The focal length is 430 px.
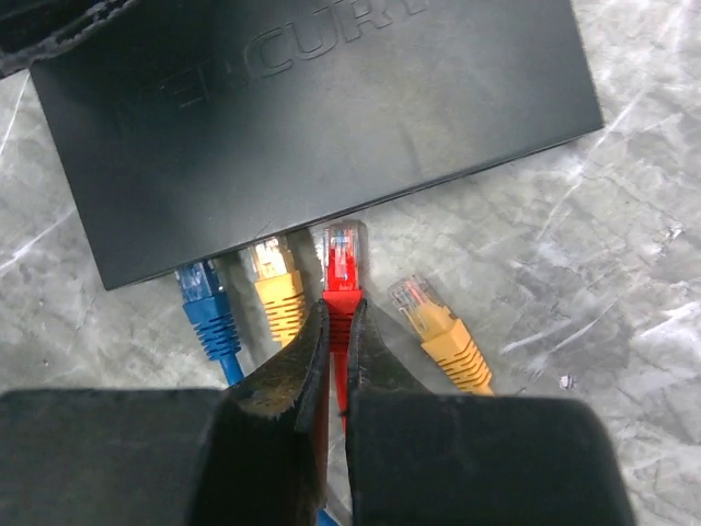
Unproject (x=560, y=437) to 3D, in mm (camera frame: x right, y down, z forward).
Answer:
(15, 13, 32)

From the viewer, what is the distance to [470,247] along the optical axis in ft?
0.47

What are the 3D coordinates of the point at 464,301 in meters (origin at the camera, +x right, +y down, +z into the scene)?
(0.036, 0.014, 0.146)

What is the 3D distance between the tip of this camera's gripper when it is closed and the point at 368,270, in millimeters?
18

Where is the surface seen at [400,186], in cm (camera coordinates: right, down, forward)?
(1.2, -2.1, 12.0)

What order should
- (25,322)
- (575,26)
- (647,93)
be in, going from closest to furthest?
(575,26) < (647,93) < (25,322)

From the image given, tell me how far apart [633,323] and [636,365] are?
0.046 ft

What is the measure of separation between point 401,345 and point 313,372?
6.9 cm

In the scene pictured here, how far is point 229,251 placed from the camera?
0.443ft

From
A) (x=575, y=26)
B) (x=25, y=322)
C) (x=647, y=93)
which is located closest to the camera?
(x=575, y=26)

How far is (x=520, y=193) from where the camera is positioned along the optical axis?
13.8 cm

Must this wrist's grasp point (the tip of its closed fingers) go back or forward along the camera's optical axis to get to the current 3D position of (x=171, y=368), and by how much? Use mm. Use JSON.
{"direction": "forward", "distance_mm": 23}

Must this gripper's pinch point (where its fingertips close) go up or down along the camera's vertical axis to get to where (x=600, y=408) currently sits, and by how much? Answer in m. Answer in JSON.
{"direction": "down", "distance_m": 0.031}

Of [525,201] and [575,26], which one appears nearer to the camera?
[575,26]

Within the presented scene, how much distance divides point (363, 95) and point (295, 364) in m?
0.07

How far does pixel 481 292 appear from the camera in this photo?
14.5cm

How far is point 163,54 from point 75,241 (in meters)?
0.09

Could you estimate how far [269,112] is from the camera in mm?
125

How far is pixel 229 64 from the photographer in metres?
0.12

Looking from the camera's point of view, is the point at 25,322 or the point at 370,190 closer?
the point at 370,190

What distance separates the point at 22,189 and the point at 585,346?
224 millimetres

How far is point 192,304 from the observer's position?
14.6cm

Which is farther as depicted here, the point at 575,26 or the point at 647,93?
the point at 647,93

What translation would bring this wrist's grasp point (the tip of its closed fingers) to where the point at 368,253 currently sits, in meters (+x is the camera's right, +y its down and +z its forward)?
(0.009, -0.021, 0.001)

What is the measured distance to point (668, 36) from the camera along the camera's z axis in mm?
124

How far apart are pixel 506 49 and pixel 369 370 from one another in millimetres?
88

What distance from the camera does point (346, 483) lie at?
0.205 feet
